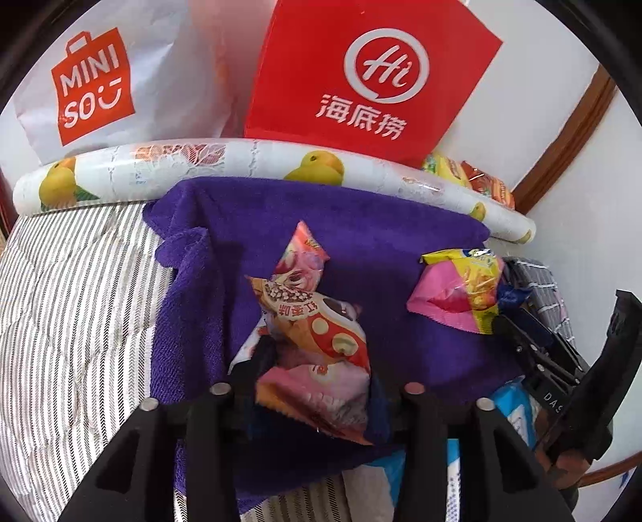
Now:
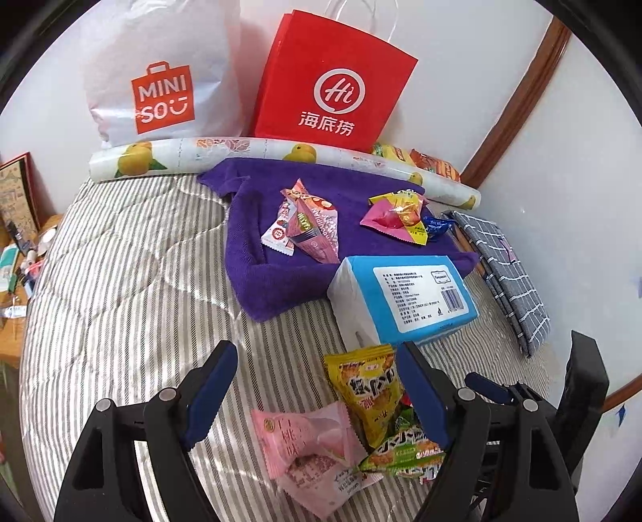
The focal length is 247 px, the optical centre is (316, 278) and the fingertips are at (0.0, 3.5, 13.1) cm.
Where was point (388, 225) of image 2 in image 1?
[449, 308]
